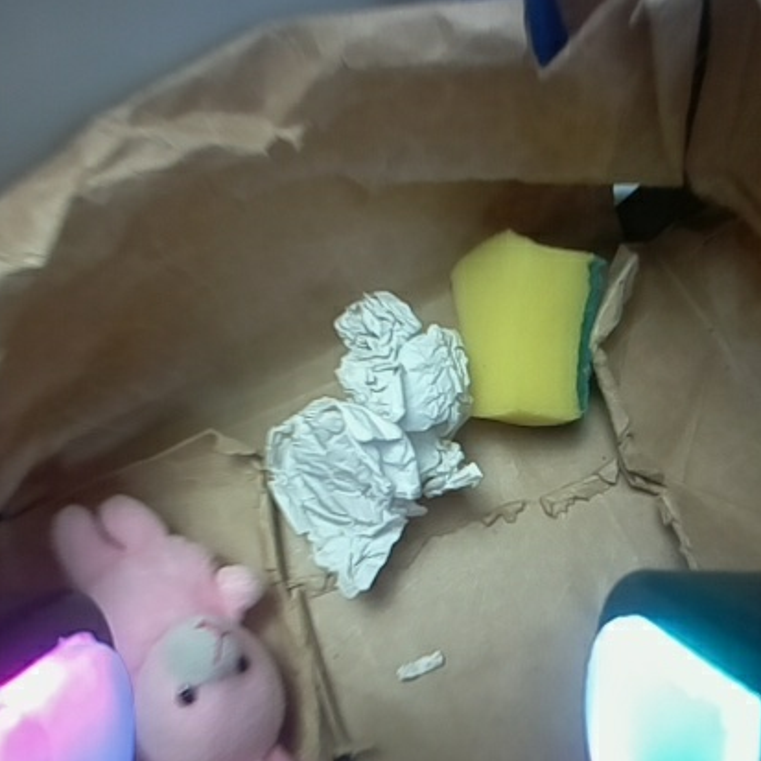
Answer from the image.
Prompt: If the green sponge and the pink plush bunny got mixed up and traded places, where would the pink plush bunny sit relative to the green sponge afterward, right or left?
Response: right

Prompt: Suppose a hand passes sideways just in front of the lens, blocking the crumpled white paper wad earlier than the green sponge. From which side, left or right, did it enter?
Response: left

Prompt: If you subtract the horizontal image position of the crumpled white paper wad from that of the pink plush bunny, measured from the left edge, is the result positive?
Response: no

